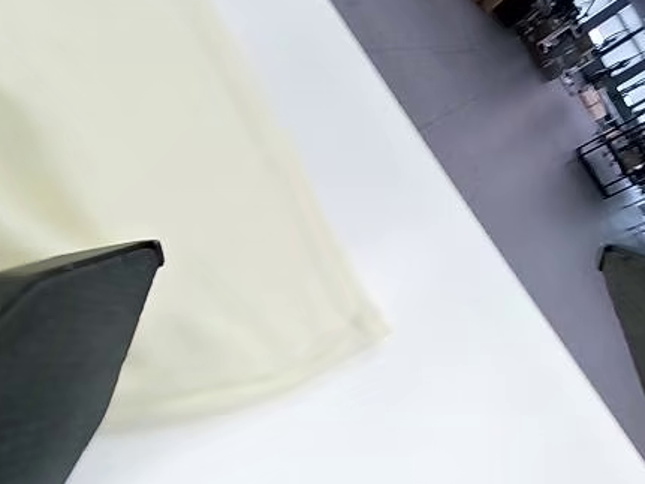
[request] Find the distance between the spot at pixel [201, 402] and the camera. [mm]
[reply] ~163 millimetres
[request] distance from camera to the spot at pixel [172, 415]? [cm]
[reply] ~15.4 centimetres
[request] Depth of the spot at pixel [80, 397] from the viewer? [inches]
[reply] ~3.1 inches
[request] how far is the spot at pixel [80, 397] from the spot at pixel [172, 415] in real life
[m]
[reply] ~0.081 metres
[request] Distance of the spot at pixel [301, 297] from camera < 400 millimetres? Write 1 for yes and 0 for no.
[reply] 1
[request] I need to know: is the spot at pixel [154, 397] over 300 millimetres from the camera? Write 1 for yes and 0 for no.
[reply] 0
